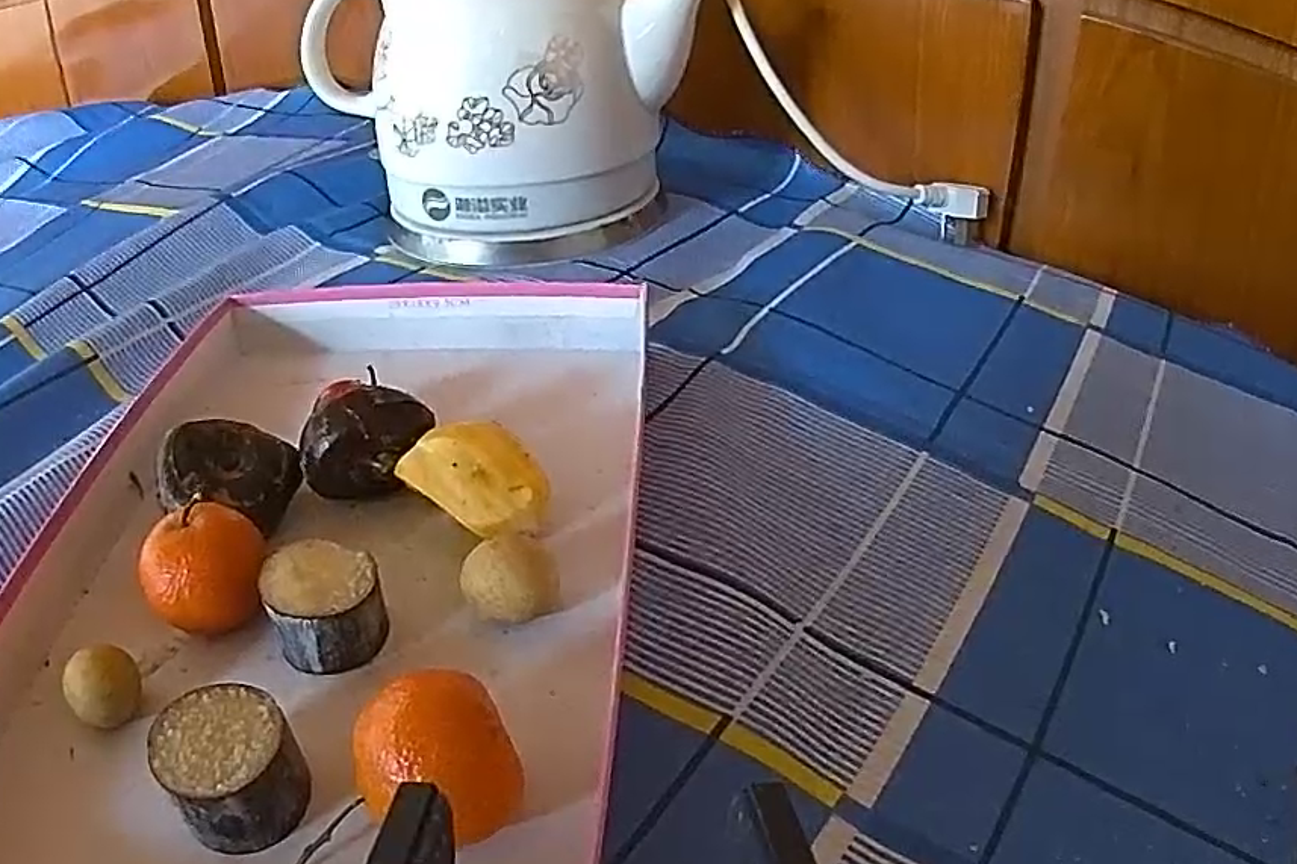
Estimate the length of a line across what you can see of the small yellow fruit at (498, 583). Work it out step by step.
Real size ≈ 2.7 cm
Edges: (463, 595), (555, 564)
Size in the image = √((555 - 463)² + (595 - 564)²) = 97 px
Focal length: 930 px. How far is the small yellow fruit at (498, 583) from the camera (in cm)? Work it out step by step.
Distance from the camera = focal length · real size / size in the image = 930 · 2.7 / 97 = 25.9 cm
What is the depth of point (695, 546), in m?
0.29
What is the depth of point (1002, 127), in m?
0.44
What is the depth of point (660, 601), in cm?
27.6
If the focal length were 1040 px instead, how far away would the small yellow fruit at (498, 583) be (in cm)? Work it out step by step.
Distance from the camera = focal length · real size / size in the image = 1040 · 2.7 / 97 = 28.9 cm
